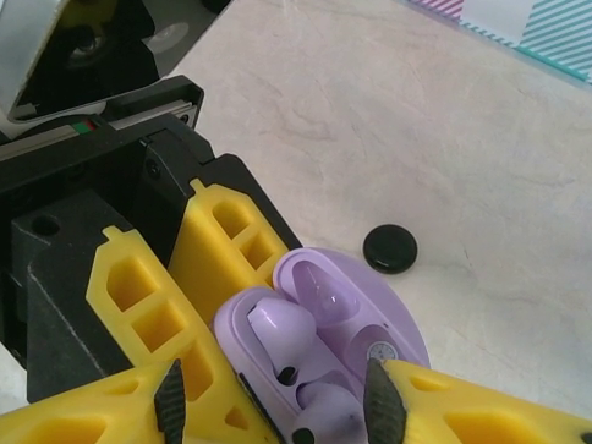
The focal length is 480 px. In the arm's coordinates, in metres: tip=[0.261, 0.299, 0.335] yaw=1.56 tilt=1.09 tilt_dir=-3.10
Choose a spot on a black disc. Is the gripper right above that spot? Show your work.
Black disc: at (390, 247)
Spot straight below the gripper: (280, 404)
Error right in the image ≈ 0.079 m
Error up in the image ≈ 0.200 m
Image right, in the arm's axes = (cos(yaw), sin(yaw)) = (cos(1.56), sin(1.56)) = (0.011, 1.000)
Image up, in the arm's axes = (-sin(yaw), cos(yaw)) = (-1.000, 0.011)
Move = error right · image right + error up · image up = 0.079 · (0.011, 1.000) + 0.200 · (-1.000, 0.011) = (-0.199, 0.081) m
New position = tip + move = (0.261, 0.299) + (-0.199, 0.081) = (0.062, 0.380) m
Distance to move = √((-0.199)² + 0.081²) = 0.215 m
Lined up (within 0.02 m)? 0.215 ≥ 0.02, so no
